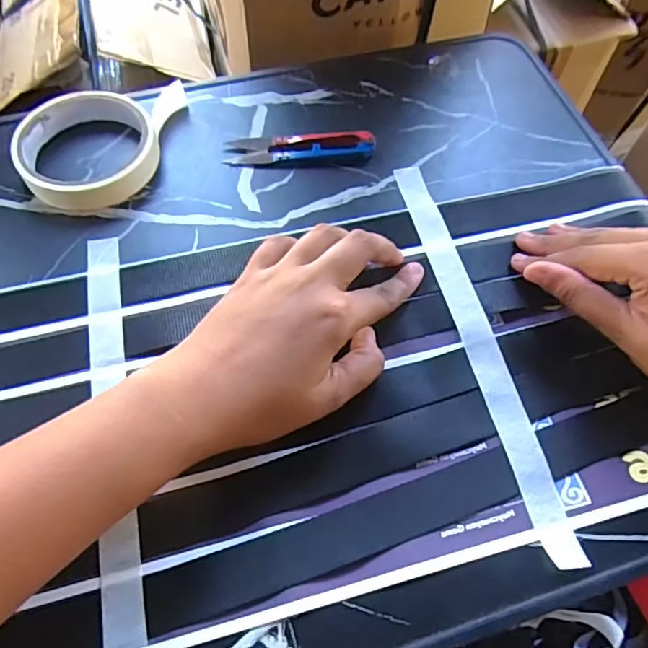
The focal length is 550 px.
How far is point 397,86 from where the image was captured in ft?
1.369

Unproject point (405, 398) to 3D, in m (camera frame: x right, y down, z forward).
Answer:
(0.044, 0.040, 0.294)

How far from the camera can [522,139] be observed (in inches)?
15.58

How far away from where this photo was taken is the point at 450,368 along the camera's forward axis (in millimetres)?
305

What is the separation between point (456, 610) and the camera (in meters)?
0.248

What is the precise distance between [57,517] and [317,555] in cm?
11.5

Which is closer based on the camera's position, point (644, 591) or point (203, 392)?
point (203, 392)

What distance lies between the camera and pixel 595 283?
0.286m

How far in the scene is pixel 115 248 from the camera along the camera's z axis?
33.9cm

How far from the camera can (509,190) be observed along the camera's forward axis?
37.5 cm

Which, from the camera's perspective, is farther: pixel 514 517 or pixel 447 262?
pixel 447 262

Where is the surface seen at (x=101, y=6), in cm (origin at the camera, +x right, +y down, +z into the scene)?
(-23.8, -33.9, 59.0)

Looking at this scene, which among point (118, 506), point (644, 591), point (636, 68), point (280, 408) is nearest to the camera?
point (118, 506)

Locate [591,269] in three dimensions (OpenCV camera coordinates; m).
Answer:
(0.142, -0.029, 0.290)

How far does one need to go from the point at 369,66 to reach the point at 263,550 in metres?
0.356

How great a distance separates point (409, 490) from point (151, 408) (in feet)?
0.433

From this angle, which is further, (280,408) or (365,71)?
(365,71)

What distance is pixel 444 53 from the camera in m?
0.438

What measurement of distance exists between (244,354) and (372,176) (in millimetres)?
180

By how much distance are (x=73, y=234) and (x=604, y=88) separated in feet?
2.725

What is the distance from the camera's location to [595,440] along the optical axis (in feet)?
0.951

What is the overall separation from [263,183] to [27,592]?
10.34 inches

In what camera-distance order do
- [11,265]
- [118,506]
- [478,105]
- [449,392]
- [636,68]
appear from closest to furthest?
[118,506] < [449,392] < [11,265] < [478,105] < [636,68]
